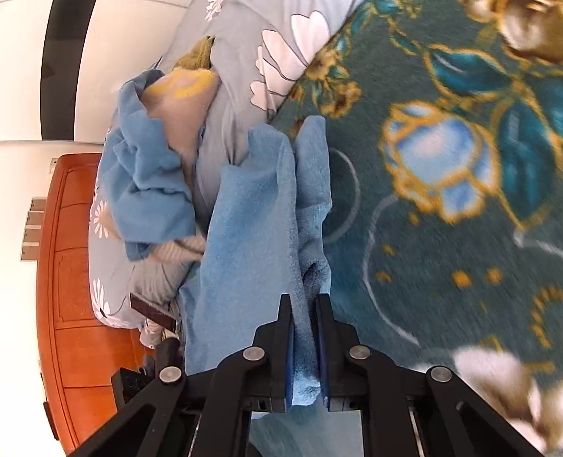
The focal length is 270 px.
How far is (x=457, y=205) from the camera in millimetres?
118

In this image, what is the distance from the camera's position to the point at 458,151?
11.6cm

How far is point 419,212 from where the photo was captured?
5.45 inches

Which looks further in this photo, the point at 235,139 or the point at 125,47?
the point at 125,47

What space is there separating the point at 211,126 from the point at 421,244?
28.3 centimetres

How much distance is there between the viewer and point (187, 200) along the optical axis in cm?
32.7

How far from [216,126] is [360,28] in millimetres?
203

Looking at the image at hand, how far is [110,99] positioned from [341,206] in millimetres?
1625

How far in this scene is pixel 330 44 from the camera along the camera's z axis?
19.4 centimetres

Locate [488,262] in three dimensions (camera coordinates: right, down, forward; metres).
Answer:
(0.103, 0.017, 0.102)

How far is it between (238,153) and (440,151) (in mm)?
235

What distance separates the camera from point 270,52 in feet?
0.710

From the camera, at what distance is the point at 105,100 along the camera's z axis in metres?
1.174

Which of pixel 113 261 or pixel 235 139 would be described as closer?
pixel 235 139

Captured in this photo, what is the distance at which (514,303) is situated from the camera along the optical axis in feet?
0.288

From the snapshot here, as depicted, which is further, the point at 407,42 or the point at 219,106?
the point at 219,106

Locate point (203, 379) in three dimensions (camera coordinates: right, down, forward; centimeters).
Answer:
(-2.4, 4.5, 6.9)
